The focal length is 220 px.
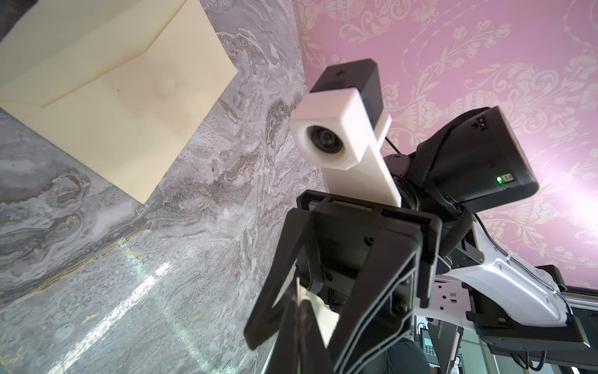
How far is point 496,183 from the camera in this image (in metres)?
0.151

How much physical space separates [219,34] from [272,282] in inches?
12.40

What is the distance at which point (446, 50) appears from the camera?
0.494 meters

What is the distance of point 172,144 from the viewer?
23.6cm

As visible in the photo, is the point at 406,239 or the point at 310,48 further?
the point at 310,48

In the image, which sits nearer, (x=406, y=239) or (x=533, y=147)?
(x=406, y=239)

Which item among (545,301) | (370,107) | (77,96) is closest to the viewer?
(370,107)

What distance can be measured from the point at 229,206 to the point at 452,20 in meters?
0.582

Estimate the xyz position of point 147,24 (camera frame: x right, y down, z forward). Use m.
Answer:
(-0.148, -0.148, 0.212)

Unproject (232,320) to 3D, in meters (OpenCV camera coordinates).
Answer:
(-0.098, 0.183, 0.322)

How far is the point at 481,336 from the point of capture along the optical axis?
31.8 cm

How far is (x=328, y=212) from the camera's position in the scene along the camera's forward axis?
0.149 metres

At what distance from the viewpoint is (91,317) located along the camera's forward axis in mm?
176

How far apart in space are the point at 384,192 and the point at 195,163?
0.723 ft

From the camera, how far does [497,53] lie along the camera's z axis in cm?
46.7

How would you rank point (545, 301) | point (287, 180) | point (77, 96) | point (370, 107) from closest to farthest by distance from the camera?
point (370, 107) < point (77, 96) < point (545, 301) < point (287, 180)

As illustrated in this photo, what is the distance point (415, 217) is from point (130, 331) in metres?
0.259

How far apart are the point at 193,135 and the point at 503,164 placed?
0.952 ft

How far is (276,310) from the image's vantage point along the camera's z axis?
129mm

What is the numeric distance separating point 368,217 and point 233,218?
23.7 centimetres

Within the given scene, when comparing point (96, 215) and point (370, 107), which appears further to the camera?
point (96, 215)

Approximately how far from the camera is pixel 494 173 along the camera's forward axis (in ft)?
0.488

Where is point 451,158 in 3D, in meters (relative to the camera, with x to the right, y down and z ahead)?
(0.115, -0.021, 0.165)
